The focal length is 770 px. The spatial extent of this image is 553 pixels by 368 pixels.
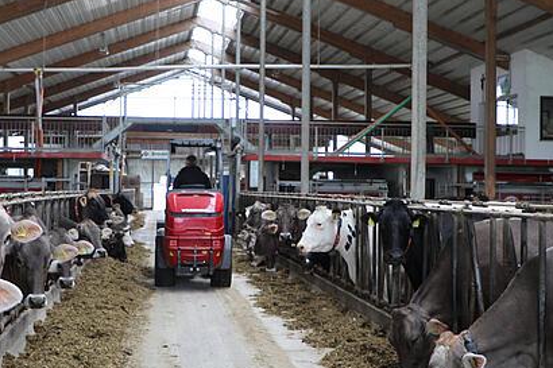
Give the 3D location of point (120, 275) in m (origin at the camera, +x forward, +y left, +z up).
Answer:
(12.59, 2.58, -1.52)

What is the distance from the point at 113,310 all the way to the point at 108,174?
13267mm

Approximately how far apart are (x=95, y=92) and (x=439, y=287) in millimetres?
40482

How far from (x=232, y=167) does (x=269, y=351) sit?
12013 millimetres

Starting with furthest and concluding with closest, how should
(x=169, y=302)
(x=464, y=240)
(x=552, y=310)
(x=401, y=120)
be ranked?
(x=401, y=120), (x=169, y=302), (x=464, y=240), (x=552, y=310)

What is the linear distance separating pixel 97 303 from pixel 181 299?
189 cm

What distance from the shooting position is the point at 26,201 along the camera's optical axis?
830cm

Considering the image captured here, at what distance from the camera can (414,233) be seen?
837cm

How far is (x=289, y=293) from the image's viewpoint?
39.6ft

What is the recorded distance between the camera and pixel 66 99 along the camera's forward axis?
1750 inches

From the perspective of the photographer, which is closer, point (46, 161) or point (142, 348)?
point (142, 348)

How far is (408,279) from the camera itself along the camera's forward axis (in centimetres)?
849

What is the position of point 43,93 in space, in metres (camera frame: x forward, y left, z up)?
(40.44, 12.44, 4.83)

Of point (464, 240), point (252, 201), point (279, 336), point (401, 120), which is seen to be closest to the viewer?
point (464, 240)

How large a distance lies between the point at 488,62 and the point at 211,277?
43.4ft

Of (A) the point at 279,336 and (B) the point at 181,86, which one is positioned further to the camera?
(B) the point at 181,86

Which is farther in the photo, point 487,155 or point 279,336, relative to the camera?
point 487,155

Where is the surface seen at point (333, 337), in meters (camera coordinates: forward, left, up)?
(8.24, -0.60, -1.63)

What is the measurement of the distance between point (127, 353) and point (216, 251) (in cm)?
507

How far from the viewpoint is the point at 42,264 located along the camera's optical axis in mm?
7449

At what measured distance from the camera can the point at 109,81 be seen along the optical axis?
141 ft

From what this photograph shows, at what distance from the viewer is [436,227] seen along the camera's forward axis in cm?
808

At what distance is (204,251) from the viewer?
1233 cm
